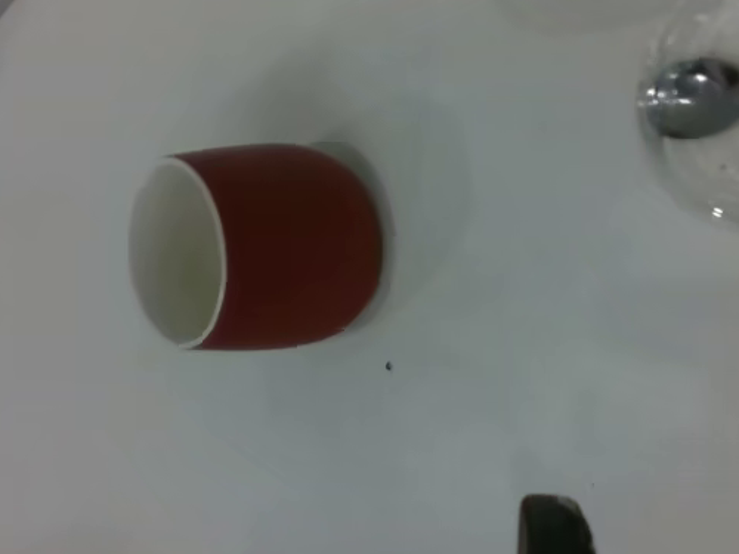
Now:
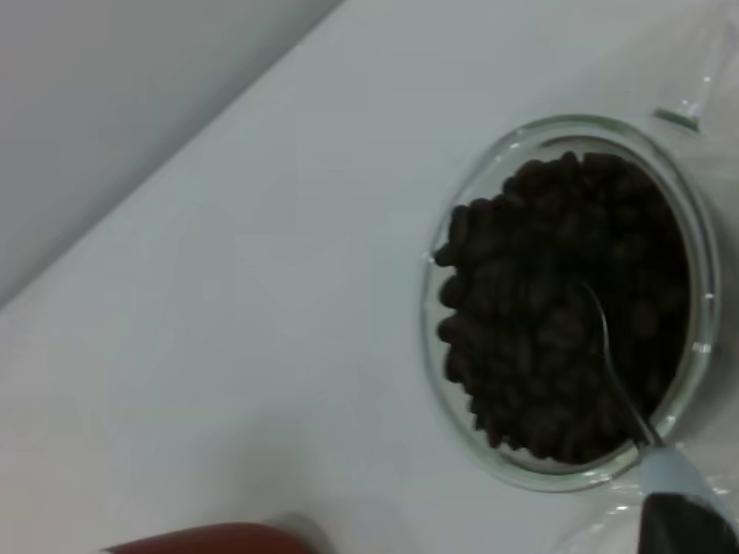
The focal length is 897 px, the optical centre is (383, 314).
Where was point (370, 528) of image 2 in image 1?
[398, 125]
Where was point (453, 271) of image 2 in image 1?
out of view
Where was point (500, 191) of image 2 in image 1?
out of view
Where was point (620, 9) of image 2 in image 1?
out of view
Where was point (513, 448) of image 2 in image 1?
out of view
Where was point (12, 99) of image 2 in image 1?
out of view
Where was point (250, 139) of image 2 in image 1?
out of view
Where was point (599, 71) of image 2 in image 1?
out of view
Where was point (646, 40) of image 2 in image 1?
out of view
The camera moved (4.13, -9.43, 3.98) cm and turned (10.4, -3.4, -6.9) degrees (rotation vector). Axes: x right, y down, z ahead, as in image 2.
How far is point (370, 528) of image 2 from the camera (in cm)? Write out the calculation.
Match in image 1: (398, 125)
Lens distortion: small
Corrected for the turn = (398, 125) rotated by (-10.4, 3.4, 6.9) degrees = (463, 296)
Shift in y = 296 - 528 = -232 px
Pixels from centre = 296 - 314 = -18 px
Depth = (focal length · move down - pixels from centre · move ahead) / shift = (897 · (-9.43) - (-18) · 3.98) / (-232) = (-8458.71 - (-71.64)) / (-232) = -8387.07 / (-232) = 36.2 cm
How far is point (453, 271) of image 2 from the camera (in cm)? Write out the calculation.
Match in image 1: out of view, so can't triangulate
Depth by eye ≈ 23.6 cm
